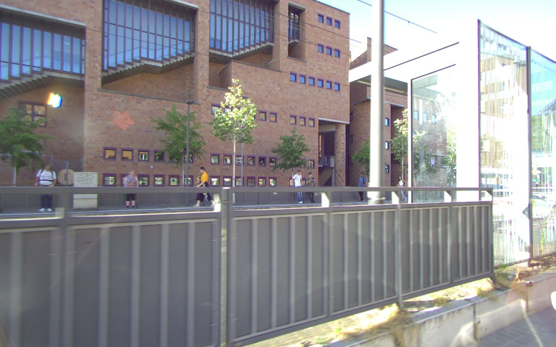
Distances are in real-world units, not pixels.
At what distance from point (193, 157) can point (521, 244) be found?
986 inches

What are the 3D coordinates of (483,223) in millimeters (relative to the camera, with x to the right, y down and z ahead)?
(2083, 490, 2982)

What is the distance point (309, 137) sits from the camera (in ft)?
106

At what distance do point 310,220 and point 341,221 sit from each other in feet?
3.39

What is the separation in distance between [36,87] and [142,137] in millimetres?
9076

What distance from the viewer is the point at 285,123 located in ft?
102

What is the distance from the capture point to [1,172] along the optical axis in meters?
20.7

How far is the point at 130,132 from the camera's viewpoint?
2387 cm

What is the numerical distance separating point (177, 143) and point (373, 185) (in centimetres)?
2122

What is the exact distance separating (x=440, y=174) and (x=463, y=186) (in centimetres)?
5501

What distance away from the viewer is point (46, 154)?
853 inches

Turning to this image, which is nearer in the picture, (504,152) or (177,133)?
(504,152)

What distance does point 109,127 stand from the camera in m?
23.1

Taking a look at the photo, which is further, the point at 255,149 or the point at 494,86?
the point at 255,149

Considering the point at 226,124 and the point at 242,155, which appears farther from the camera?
the point at 242,155

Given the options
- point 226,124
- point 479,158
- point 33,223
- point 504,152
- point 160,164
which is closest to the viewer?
point 479,158

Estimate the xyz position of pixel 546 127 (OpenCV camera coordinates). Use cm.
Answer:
(375, -62, 411)

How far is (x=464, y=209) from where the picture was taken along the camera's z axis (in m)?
2.83

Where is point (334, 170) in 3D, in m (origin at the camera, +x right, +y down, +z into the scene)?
(6.73, -0.32, 35.18)

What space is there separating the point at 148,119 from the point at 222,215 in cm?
1709

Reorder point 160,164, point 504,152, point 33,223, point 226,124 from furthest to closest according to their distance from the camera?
point 160,164 → point 226,124 → point 33,223 → point 504,152

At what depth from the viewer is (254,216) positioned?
10.7 m

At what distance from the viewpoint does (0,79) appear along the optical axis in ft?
69.5
